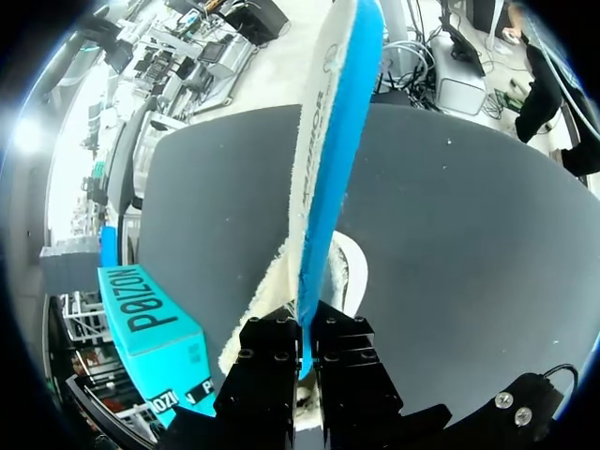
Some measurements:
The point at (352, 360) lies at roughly 6.4 centimetres from the camera.
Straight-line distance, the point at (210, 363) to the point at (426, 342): 36.5 centimetres.
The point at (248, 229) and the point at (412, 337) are 21.9 centimetres apart.
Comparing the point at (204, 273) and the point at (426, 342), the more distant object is the point at (204, 273).
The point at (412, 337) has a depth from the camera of 15.2 centimetres.
